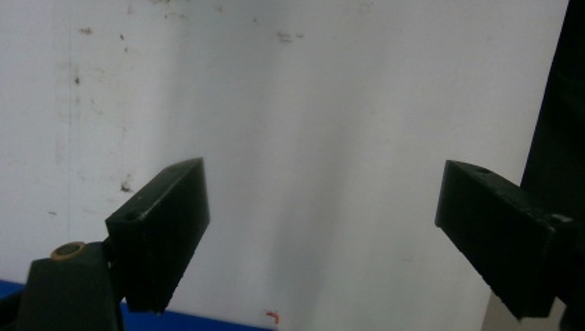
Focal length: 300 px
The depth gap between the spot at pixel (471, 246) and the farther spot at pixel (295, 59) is 9.8 cm.
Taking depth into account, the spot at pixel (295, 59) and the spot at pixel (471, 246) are 14.2 cm apart.
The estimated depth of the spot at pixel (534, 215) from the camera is 6.6 cm.
